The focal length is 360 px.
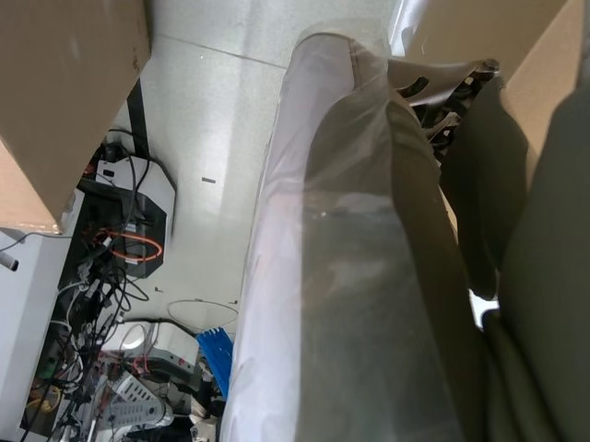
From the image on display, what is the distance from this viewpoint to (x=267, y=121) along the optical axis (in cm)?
81.2
